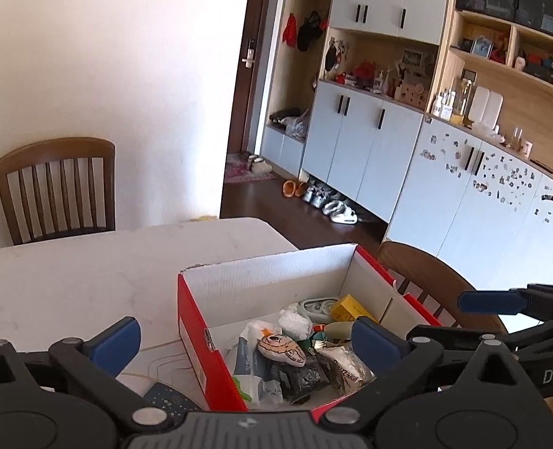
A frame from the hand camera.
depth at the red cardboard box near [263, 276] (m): 0.44
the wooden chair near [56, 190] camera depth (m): 1.00
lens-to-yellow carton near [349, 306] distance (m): 0.46
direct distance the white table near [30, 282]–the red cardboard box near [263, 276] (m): 0.38
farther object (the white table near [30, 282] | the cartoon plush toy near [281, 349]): white table
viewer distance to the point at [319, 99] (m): 2.48
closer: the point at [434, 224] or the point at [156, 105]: point at [156, 105]
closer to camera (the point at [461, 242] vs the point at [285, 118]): point at [461, 242]
